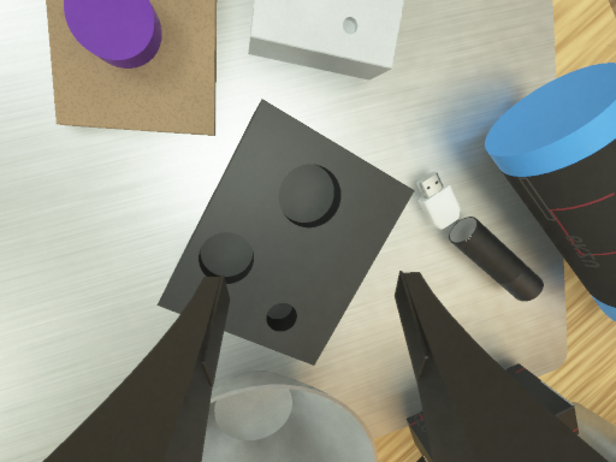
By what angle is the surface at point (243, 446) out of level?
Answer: 58°
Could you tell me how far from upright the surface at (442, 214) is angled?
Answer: 88°
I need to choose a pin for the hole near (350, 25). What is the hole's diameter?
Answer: 0.7cm
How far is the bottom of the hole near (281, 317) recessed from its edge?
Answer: 1.3cm
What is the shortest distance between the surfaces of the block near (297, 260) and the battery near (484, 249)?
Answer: 6.4cm
